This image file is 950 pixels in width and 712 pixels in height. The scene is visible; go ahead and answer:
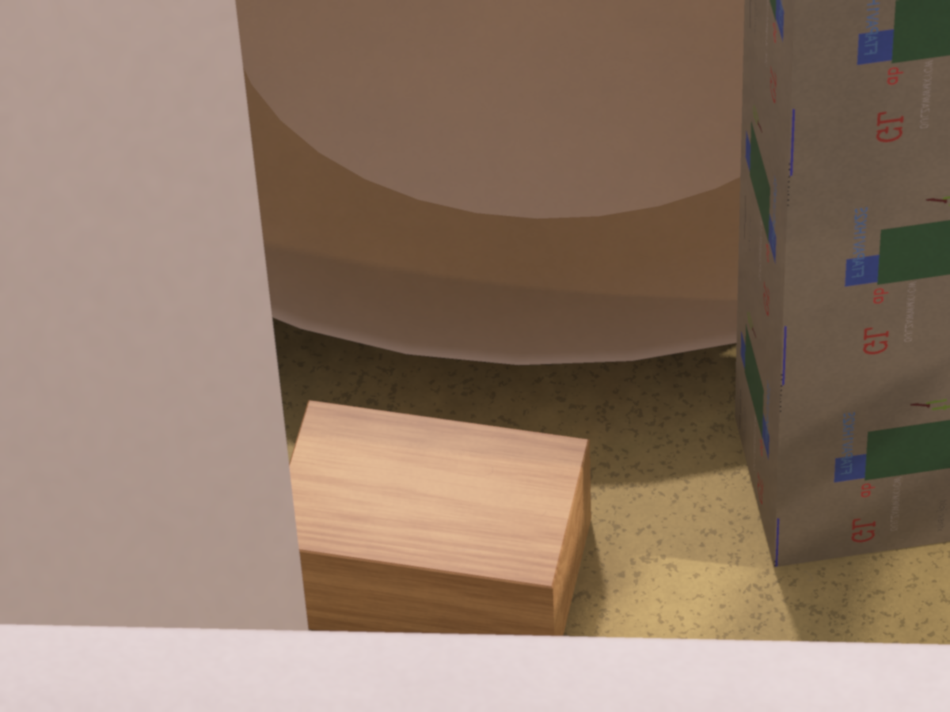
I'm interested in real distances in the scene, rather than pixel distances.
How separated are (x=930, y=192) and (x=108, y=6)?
0.722 feet

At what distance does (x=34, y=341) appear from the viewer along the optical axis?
51.5 centimetres

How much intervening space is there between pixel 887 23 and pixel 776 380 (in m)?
0.093

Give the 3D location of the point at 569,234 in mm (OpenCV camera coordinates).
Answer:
(19, -25, 796)

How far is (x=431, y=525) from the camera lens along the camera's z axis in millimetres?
724

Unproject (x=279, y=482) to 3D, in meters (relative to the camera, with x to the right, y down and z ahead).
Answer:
(-0.030, 0.019, 0.587)

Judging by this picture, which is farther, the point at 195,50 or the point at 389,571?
the point at 389,571

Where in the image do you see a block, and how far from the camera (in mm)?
[437,524], 725 mm

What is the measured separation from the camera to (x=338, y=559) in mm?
721

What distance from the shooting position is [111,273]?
521mm

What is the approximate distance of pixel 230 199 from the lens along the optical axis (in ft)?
1.757

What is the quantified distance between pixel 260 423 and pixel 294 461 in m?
0.163

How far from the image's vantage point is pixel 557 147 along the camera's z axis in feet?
2.672

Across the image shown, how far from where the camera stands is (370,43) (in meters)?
0.836

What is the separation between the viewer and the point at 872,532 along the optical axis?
2.434 ft

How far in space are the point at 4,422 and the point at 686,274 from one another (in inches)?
11.07

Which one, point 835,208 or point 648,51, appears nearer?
point 835,208

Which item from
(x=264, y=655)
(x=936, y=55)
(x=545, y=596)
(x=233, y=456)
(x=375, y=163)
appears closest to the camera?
(x=264, y=655)
